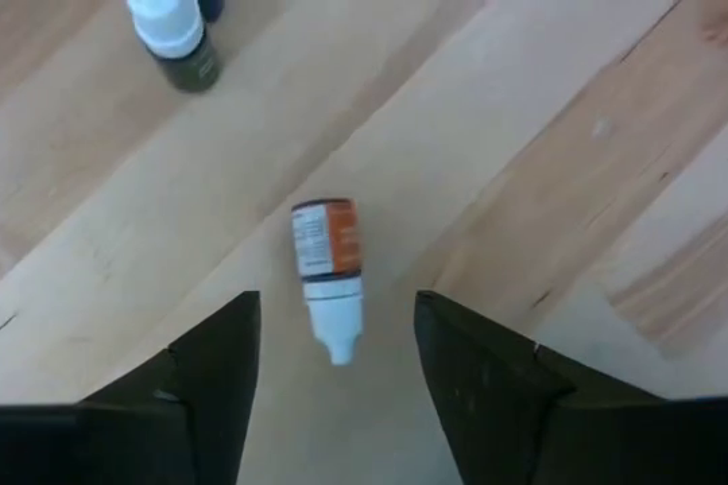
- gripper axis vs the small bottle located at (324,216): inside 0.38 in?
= no
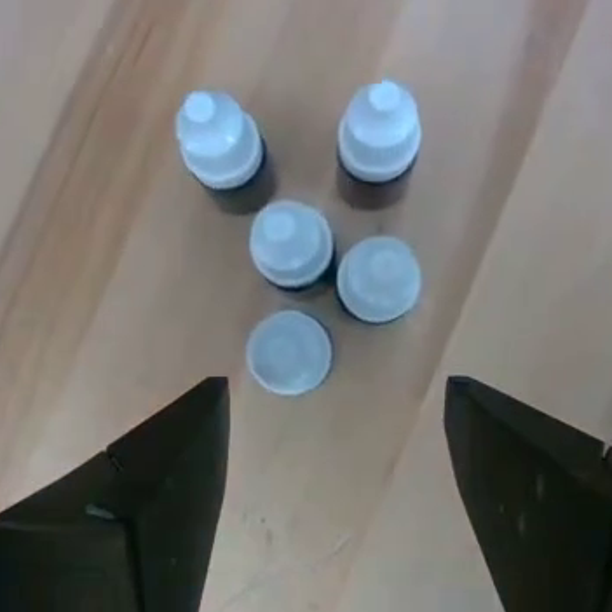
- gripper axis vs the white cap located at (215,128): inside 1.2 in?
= no
